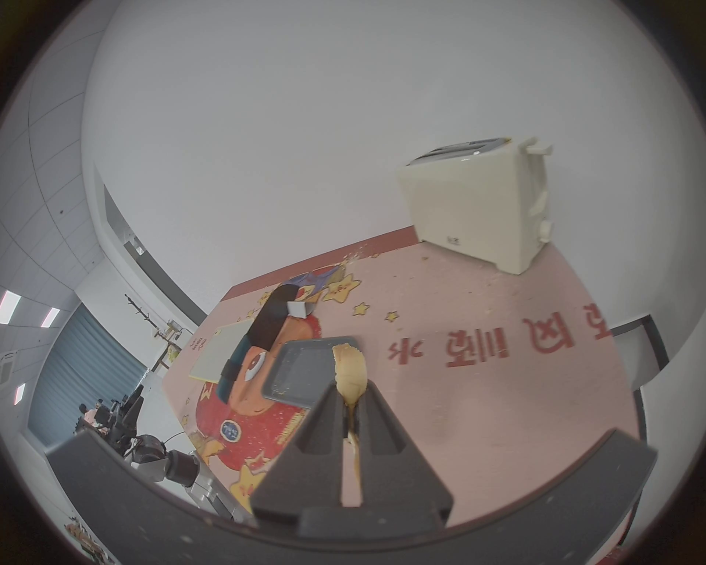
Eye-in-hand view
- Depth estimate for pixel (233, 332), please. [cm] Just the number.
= 48.5
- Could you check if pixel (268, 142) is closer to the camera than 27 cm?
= no
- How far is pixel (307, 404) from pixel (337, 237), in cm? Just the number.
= 43.2
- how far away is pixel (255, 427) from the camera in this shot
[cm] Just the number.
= 22.0
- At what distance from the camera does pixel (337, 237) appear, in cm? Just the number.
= 53.7
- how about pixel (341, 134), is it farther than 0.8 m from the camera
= no
